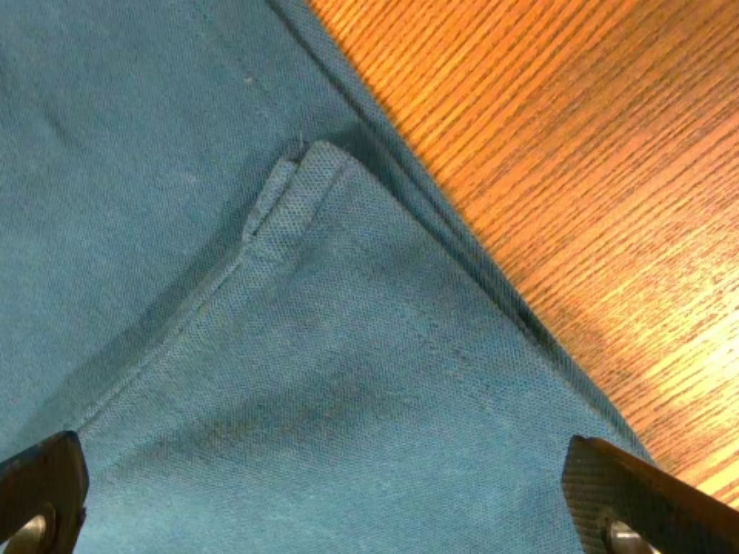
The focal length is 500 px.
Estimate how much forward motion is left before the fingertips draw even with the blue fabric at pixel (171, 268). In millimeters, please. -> 84
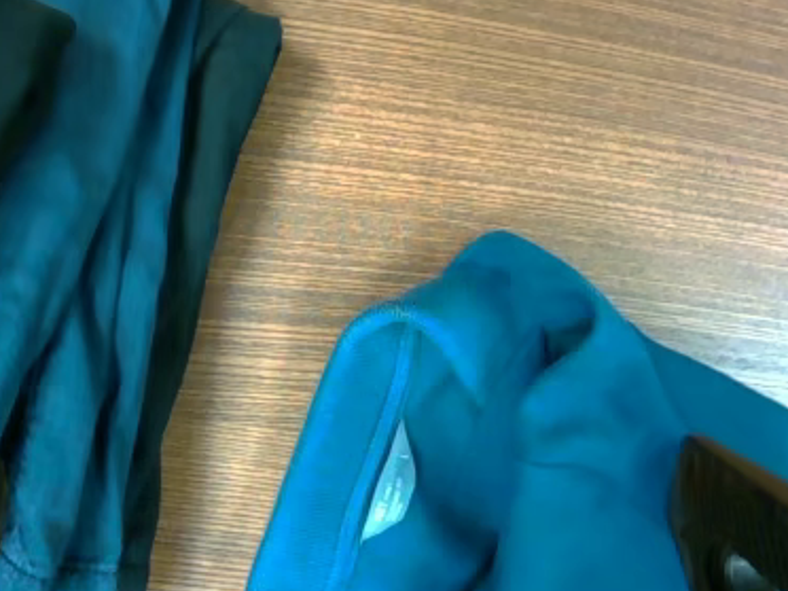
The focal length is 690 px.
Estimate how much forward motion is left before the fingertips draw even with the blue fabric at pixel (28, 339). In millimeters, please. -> 85
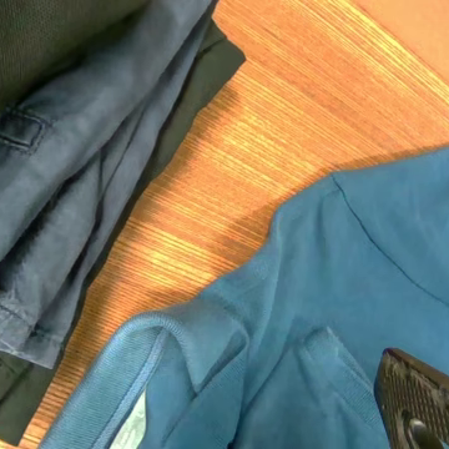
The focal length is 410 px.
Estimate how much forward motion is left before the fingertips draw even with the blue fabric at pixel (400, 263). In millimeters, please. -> 197
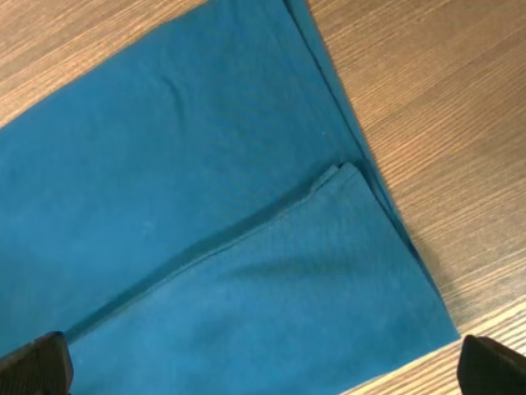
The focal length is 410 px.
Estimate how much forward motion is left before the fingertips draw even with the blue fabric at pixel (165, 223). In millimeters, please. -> 237
